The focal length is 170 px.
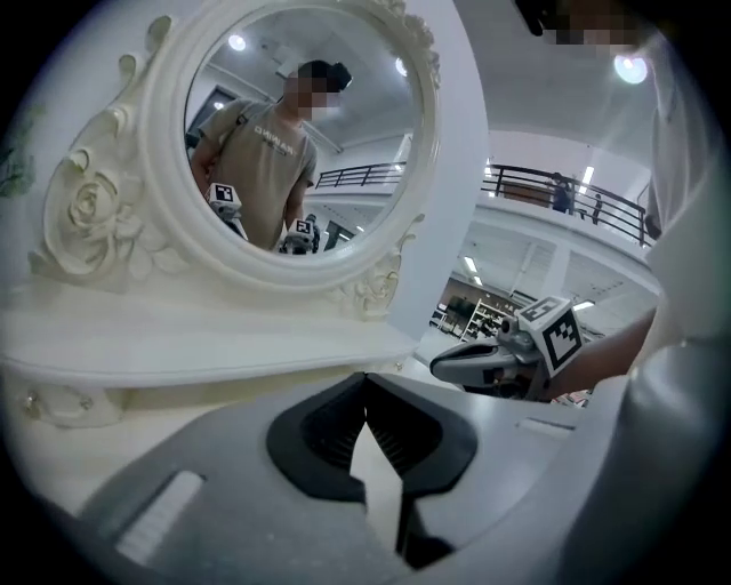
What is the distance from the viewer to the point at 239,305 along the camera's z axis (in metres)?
0.233

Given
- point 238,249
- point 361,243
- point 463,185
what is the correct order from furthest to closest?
point 463,185
point 361,243
point 238,249

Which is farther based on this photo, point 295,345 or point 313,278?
point 313,278

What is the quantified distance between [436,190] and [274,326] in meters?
0.587

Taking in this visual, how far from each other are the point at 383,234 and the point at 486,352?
313 millimetres

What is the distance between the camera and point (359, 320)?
0.455m

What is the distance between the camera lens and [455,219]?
2.307 ft

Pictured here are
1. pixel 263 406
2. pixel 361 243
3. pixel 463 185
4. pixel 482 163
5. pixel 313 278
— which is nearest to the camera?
pixel 263 406

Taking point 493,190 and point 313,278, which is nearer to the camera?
point 313,278

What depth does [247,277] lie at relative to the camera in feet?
0.715

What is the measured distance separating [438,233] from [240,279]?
641 mm

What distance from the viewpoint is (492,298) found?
16.669ft

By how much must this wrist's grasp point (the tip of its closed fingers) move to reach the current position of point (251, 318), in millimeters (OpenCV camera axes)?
(-186, -8, 132)

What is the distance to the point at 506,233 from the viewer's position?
7.977 feet

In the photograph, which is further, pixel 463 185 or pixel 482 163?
pixel 482 163

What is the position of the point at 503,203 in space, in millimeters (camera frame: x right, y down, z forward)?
(2330, -1448, 2267)

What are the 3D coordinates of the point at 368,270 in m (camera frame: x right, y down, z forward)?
(0.008, -0.046, 0.408)

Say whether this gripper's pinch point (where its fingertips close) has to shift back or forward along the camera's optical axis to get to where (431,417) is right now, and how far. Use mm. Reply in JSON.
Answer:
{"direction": "back", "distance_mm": 57}

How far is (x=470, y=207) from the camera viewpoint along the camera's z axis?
0.822 m

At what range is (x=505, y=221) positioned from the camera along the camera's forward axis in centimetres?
228.9

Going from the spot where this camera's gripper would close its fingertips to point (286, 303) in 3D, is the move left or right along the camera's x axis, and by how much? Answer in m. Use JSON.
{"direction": "left", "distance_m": 0.150}

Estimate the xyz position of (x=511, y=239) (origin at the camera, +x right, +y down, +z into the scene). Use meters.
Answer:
(2.658, -0.915, 2.515)

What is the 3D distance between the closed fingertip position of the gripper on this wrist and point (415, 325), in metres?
0.756

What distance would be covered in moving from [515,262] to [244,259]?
483.9 cm

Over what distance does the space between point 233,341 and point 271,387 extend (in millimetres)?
110

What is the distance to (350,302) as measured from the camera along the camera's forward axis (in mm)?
408

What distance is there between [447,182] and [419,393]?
679 mm
